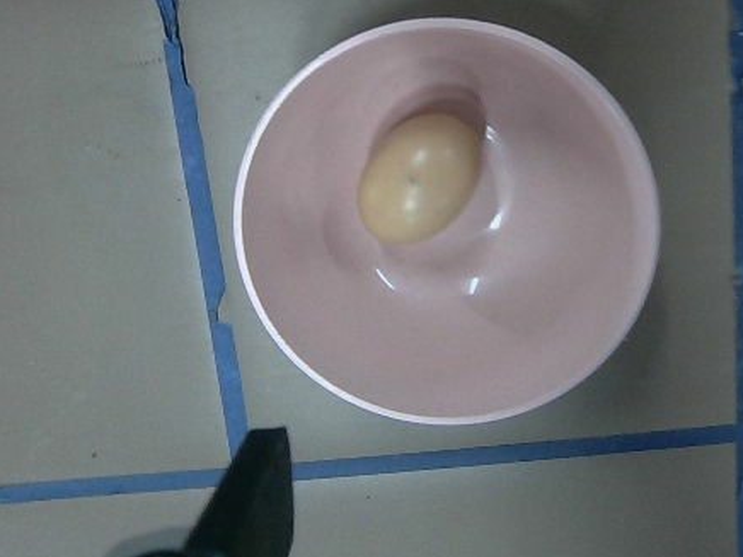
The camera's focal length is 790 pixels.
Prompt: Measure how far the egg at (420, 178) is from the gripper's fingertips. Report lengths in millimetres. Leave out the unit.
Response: 161

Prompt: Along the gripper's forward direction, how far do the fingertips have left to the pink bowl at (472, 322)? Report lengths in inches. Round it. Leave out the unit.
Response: 6

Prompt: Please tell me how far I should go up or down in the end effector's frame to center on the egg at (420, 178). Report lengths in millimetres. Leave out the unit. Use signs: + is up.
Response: 34

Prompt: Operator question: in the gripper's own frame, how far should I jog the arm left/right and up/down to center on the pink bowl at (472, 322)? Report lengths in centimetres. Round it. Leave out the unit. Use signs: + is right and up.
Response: -1, -3

